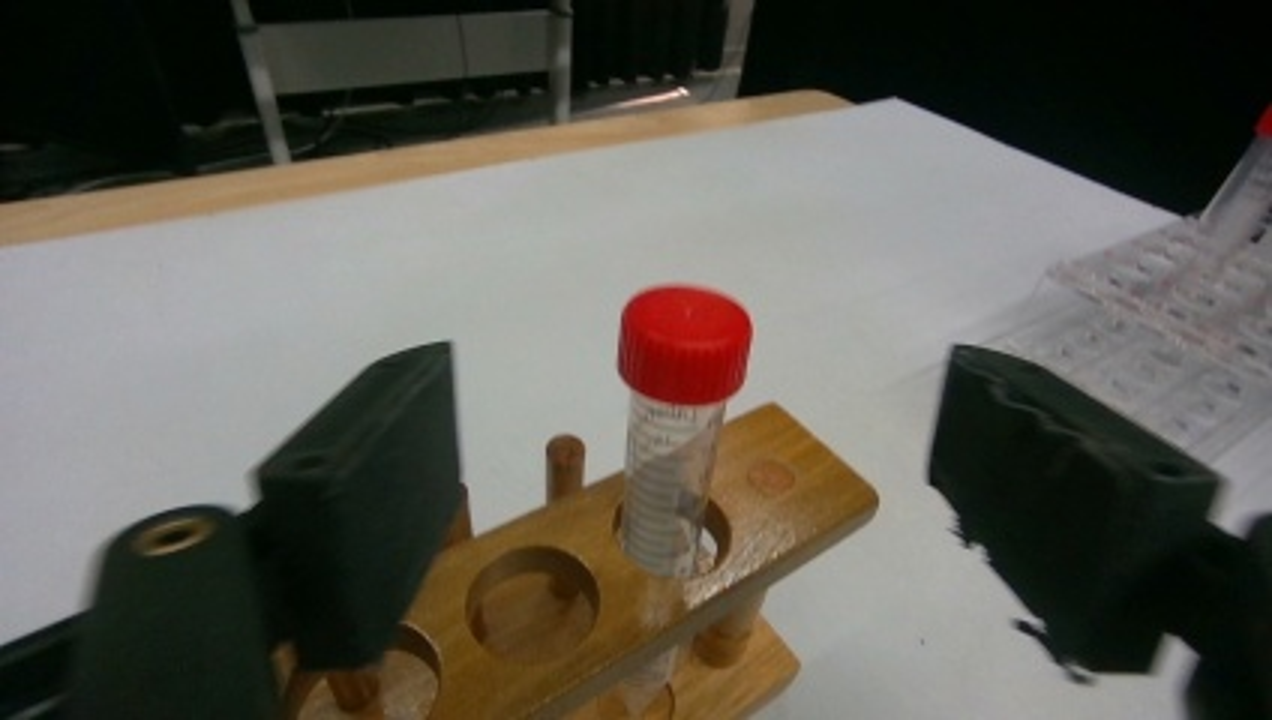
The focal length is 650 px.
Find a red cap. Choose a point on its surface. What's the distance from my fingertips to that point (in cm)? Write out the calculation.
Where the fingertips would meet: pixel (692, 404), depth ≈ 11.4 cm
Red cap: pixel (685, 325), depth ≈ 10.0 cm
Ahead = object depth − fingertip depth = 10.0 − 11.4 = -1.4 cm
Right of the fingertips ≈ -0.2 cm
Down from the fingertips ≈ -1.3 cm
Distance = √(ahead² + right² + down²) = √((-1.4)² + (-0.2)² + (-1.3)²) = 1.9 cm
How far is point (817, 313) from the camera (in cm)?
34.5
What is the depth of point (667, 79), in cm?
255.0
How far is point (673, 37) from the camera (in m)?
2.444
